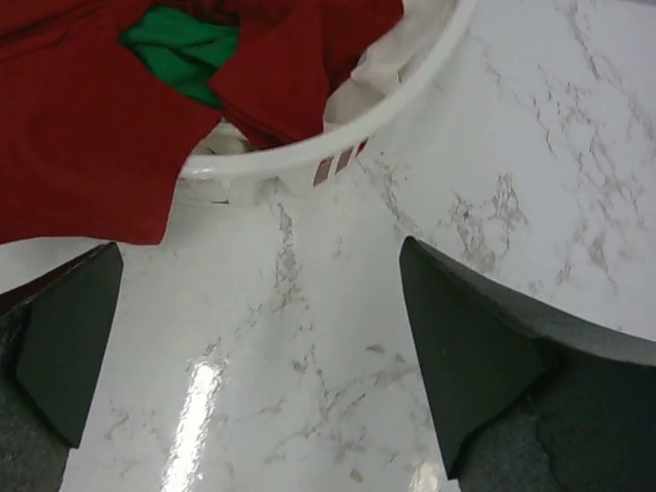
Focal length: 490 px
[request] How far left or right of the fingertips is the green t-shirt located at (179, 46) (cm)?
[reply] 5.5 centimetres left.
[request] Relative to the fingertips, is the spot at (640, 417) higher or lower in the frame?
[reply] The spot at (640, 417) is lower in the frame.
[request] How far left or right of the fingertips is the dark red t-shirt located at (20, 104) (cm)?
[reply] 13.7 centimetres left.
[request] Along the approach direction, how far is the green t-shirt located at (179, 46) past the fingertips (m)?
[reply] Around 0.209 metres to go.
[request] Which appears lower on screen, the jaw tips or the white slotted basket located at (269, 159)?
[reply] The jaw tips are lower in the frame.
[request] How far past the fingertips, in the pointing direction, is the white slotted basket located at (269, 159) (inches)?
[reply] 4.2 inches.
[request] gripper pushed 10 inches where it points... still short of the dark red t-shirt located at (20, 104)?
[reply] No
